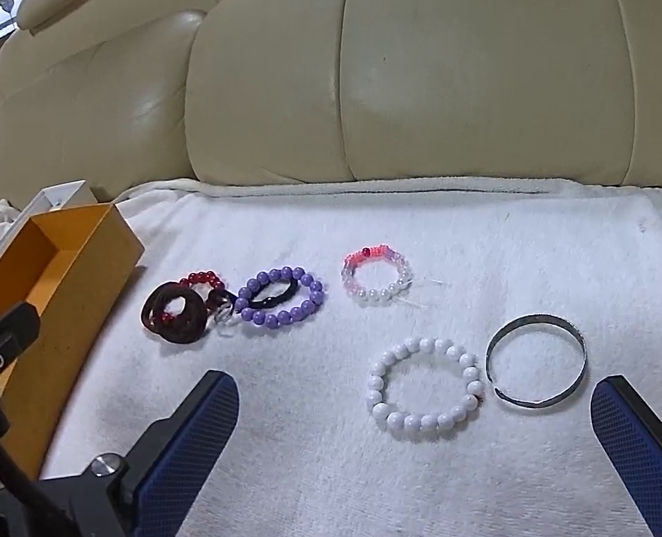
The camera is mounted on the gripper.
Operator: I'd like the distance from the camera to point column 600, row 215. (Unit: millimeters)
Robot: around 296 millimeters
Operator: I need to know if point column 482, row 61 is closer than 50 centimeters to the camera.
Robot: yes
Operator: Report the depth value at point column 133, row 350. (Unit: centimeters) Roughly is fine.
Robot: around 32 centimeters
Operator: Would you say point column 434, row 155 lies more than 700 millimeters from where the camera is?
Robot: no
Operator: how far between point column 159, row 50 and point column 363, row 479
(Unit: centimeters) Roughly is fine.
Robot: around 59 centimeters
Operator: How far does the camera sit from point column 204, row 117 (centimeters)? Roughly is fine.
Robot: around 48 centimeters
